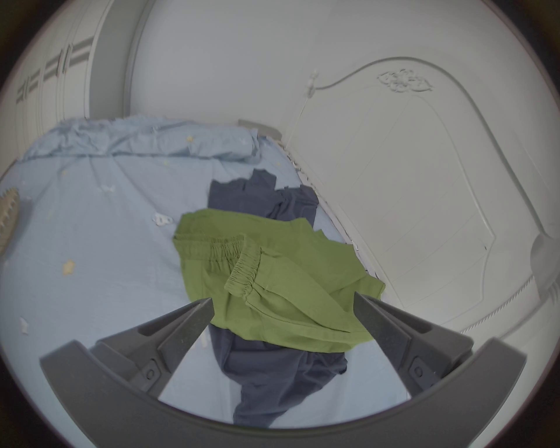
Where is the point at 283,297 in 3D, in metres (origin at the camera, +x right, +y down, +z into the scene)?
(0.006, 0.094, 0.182)

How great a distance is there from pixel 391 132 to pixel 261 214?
18.34 inches

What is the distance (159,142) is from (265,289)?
64.2cm

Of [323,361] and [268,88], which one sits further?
[268,88]

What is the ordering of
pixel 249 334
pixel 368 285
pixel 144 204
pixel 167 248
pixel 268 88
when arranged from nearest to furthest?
1. pixel 249 334
2. pixel 167 248
3. pixel 144 204
4. pixel 368 285
5. pixel 268 88

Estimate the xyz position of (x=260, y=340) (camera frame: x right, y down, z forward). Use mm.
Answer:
(-28, 174, 192)

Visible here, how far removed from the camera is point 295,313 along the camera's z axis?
0.179 meters

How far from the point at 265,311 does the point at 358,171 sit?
1.704 ft

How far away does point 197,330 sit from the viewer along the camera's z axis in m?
0.067

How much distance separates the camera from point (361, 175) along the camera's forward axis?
464mm

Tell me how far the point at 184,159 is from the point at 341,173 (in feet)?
1.980

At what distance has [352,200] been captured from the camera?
0.503m

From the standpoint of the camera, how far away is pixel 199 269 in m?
0.203

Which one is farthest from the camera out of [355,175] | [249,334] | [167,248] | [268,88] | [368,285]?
[268,88]

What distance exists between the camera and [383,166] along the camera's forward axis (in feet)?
1.278

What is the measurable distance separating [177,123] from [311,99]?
75.1cm

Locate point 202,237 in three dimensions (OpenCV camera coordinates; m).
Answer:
(-0.132, 0.023, 0.241)

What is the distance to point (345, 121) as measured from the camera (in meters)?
0.515

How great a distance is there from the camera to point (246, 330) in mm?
181

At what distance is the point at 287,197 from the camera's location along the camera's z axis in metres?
0.449

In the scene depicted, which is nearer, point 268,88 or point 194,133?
point 194,133

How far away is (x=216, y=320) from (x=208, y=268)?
0.245ft

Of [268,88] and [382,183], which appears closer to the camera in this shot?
[382,183]
